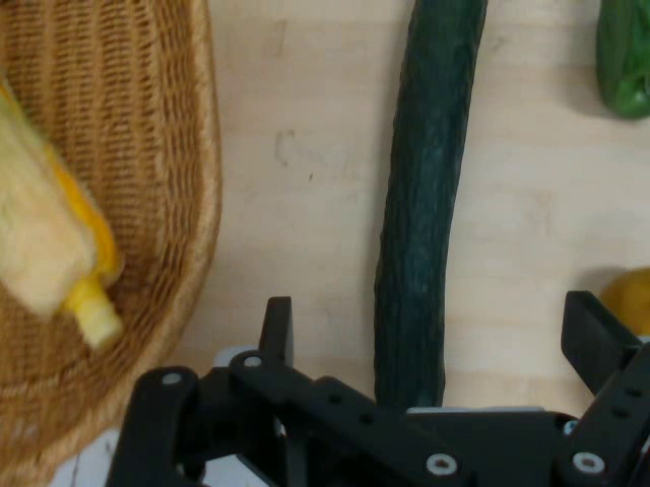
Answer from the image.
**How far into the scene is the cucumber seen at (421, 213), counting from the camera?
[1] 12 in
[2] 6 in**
[1] 12 in

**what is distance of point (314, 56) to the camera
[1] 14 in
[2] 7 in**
[1] 14 in

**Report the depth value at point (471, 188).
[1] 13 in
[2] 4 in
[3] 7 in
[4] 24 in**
[1] 13 in

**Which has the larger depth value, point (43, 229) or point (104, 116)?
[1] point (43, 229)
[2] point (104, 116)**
[2] point (104, 116)

